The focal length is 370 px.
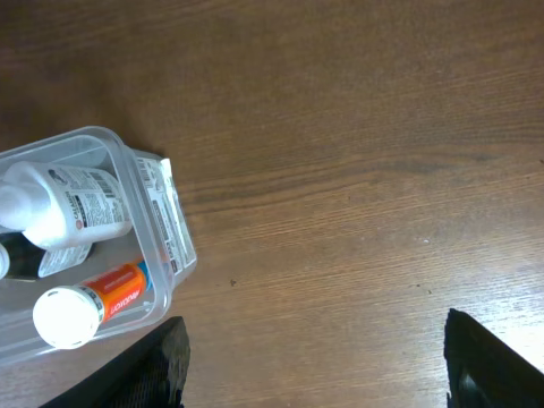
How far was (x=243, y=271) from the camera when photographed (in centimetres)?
33.7

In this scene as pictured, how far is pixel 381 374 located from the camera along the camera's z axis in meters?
0.33

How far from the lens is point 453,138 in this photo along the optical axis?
11.96 inches

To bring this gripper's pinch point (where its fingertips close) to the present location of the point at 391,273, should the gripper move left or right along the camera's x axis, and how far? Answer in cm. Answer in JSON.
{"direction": "right", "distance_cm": 9.9}

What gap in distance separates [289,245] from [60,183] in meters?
0.18

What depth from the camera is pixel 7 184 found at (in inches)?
8.89

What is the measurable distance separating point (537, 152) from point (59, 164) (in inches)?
15.17

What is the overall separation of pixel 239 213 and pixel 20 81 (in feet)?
0.77

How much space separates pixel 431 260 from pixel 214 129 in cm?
22.3

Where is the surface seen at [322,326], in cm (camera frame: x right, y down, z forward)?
(4.6, 11.2, 33.1)

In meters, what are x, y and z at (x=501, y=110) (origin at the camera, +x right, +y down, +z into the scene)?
(0.196, -0.080, 0.297)

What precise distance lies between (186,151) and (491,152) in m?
0.27

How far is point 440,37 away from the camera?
29.9 cm

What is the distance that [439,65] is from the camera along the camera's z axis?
0.987ft

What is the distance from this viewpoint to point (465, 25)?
0.30 meters

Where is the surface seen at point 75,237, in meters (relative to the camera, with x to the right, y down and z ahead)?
(-0.132, 0.023, 0.259)

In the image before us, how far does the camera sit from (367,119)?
1.024 ft

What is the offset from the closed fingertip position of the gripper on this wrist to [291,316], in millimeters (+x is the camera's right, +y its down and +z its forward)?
(11, 68, 240)

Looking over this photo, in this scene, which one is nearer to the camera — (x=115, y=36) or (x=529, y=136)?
(x=529, y=136)

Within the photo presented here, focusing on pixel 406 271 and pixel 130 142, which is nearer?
pixel 406 271

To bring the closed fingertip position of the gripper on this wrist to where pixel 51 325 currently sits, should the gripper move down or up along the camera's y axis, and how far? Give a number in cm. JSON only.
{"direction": "down", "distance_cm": 3.1}

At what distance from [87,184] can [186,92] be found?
11.4 cm

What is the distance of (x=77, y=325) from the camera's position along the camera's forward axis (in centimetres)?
20.7

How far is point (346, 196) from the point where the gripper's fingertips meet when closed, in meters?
0.24

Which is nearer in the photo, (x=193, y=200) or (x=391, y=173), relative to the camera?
(x=391, y=173)
